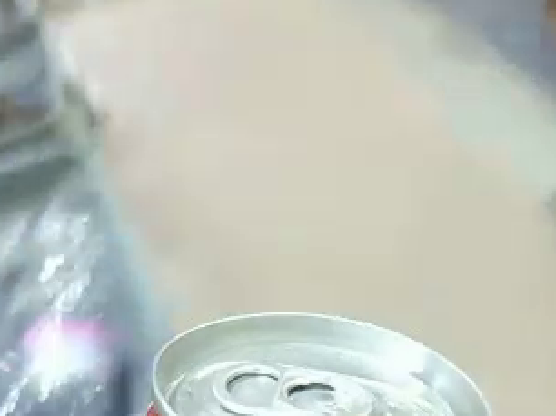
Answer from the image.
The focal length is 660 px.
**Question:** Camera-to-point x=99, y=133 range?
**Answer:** 0.673 metres.

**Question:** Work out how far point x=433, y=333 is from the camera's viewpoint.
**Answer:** 0.442 metres.

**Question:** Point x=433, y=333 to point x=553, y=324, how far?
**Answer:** 0.088 metres.

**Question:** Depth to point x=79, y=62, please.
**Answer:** 0.800 metres.

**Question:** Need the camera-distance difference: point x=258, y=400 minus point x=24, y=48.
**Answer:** -0.637 metres.

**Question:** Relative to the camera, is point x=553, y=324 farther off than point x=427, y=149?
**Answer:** No.

